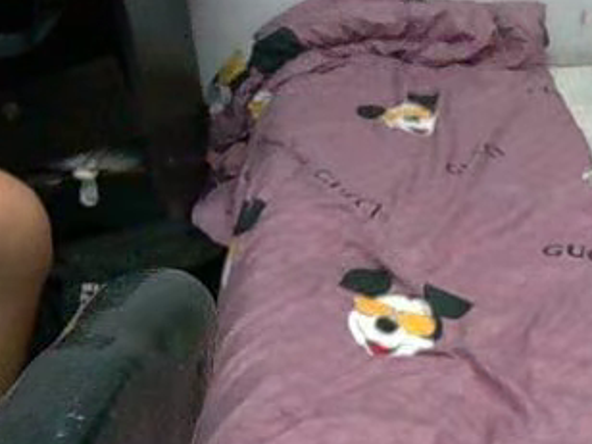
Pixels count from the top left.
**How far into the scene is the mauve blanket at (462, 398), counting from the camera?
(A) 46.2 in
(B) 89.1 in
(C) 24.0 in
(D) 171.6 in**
(C)

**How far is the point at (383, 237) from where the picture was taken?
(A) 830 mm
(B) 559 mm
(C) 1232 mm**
(A)

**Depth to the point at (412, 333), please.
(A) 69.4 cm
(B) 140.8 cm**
(A)

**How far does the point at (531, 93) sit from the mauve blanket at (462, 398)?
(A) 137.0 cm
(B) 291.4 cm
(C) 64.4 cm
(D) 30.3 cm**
(C)

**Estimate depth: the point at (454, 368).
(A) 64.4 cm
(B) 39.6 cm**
(A)

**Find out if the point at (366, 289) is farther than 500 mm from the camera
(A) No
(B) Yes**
(B)

